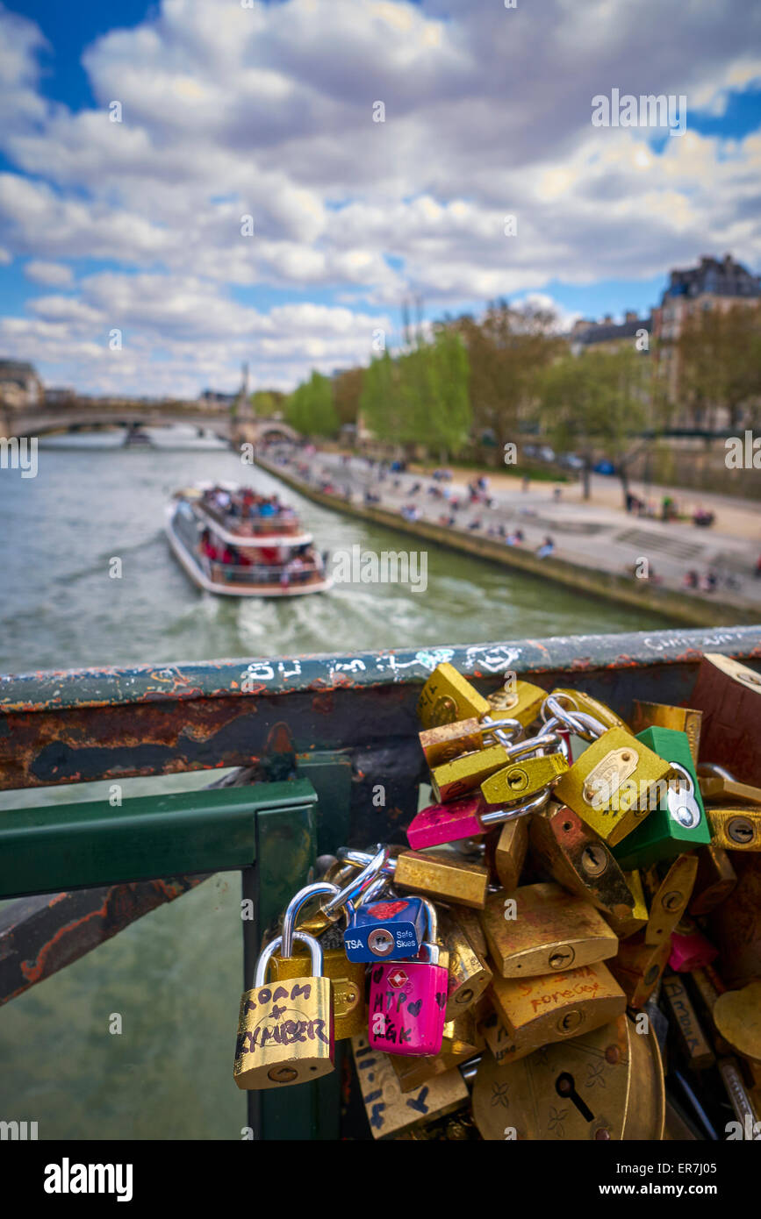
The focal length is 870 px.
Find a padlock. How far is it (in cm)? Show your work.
Pixel: (576, 1088)
Endpoints: (473, 1106), (661, 1077)
Size in pixels = √((661 − 473)² + (1106 − 1077)²) = 190 px
Actual size ≈ 9.1 cm
Distance from the camera = focal length × actual size ÷ size in pixels = 870 × 9.1 ÷ 190 = 41.7 cm
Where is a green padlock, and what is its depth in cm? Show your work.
Pixel: (671, 809)
Endpoints: (657, 862), (682, 733)
Size in pixels = √((682 − 657)² + (862 − 733)²) = 131 px
Actual size ≈ 5.9 cm
Distance from the camera = focal length × actual size ÷ size in pixels = 870 × 5.9 ÷ 131 = 39.2 cm
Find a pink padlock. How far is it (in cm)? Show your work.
Pixel: (410, 999)
Endpoints: (397, 1053), (432, 903)
Size in pixels = √((432 − 397)² + (1053 − 903)²) = 154 px
Actual size ≈ 6.6 cm
Distance from the camera = focal length × actual size ÷ size in pixels = 870 × 6.6 ÷ 154 = 37.3 cm
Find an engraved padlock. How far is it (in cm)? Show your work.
Pixel: (284, 1025)
Endpoints: (269, 1087), (307, 935)
Size in pixels = √((307 − 269)² + (1087 − 935)²) = 157 px
Actual size ≈ 6.3 cm
Distance from the camera = focal length × actual size ÷ size in pixels = 870 × 6.3 ÷ 157 = 34.9 cm
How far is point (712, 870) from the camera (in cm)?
46.4
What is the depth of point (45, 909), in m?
0.457
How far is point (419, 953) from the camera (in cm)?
37.7
